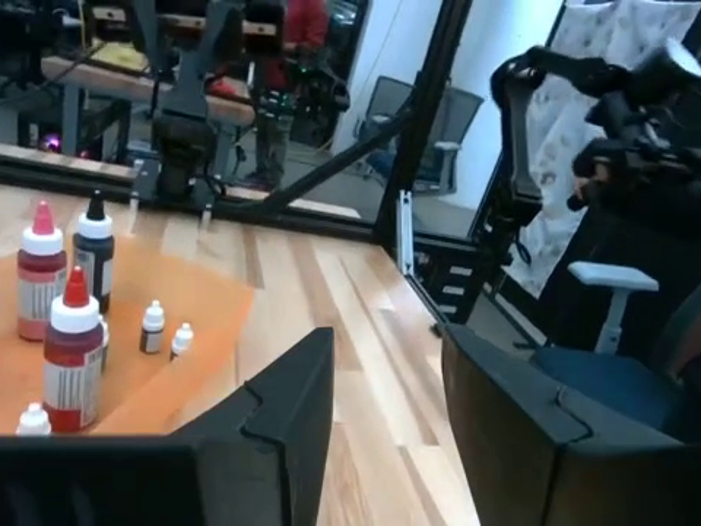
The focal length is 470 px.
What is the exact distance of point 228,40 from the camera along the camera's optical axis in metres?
0.456

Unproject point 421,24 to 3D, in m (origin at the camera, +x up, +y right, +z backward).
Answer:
(2.143, 0.636, -4.249)

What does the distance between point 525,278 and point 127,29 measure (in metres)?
2.852

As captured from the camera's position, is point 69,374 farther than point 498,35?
No

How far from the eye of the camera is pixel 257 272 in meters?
0.643

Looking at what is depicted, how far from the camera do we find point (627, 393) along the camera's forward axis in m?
1.240

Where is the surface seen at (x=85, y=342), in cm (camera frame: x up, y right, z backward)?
(-5.2, -17.3, -30.6)

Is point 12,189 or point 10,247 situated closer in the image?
point 10,247

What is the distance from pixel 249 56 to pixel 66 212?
0.357 metres

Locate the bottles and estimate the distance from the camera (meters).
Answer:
(72, 351), 0.303 meters

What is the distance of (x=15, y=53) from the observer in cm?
356.7

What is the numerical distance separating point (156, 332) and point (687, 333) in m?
1.549

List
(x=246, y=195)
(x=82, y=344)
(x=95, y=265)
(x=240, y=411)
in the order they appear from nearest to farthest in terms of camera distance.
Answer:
(x=240, y=411)
(x=82, y=344)
(x=95, y=265)
(x=246, y=195)

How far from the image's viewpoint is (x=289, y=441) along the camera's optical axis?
0.063 metres

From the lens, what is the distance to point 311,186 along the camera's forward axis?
800mm

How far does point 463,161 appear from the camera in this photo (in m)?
3.931

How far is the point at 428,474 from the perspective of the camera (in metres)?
0.392

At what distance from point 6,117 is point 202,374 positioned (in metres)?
3.310
